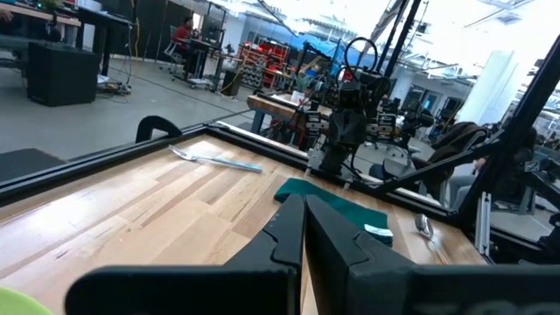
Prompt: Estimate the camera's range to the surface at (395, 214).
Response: About 0.67 m.

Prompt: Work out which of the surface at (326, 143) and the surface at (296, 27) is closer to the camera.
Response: The surface at (326, 143).

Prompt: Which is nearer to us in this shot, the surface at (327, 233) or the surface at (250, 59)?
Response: The surface at (327, 233).

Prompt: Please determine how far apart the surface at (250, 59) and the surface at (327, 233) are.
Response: About 5.82 m.

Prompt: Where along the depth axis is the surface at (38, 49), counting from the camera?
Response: About 2.68 m.

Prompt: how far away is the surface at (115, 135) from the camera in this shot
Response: About 2.75 m.

